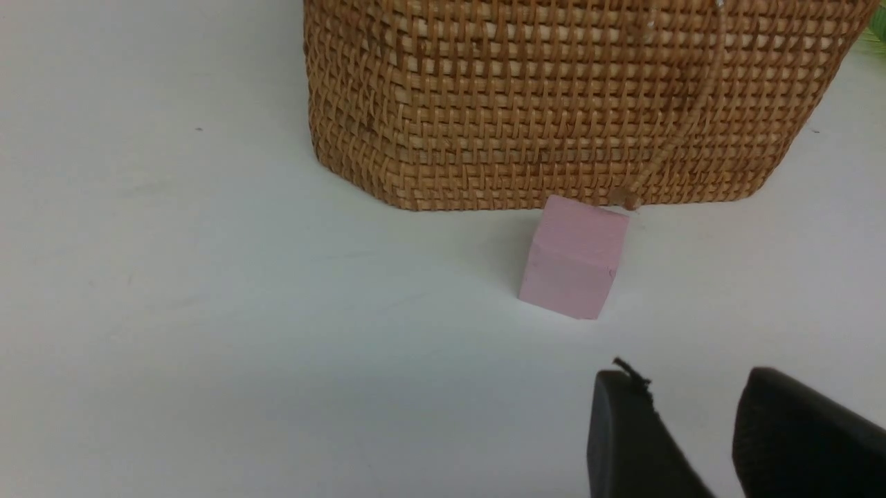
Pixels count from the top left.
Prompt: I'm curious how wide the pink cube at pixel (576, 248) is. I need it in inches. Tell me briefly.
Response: Probably around 1.3 in.

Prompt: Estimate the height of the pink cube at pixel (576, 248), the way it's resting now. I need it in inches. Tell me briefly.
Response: I'd say 1.4 in.

